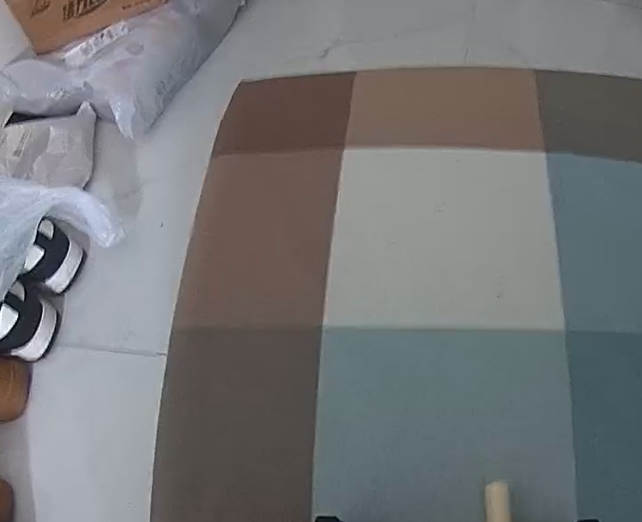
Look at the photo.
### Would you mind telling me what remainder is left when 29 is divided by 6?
Dividing 29 by 6 leaves a remainder of 5.

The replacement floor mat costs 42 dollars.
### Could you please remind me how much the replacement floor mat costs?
The replacement floor mat costs 42 dollars.

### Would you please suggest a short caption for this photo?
Colour-blocked mat on a pale floor

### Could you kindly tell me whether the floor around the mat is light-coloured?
Yes, it is

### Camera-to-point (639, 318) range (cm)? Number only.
12.7

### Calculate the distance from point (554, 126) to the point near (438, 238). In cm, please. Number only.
6.0

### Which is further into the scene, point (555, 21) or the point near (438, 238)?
point (555, 21)

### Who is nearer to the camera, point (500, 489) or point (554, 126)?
point (500, 489)

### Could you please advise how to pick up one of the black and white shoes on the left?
Grip it gently by its side

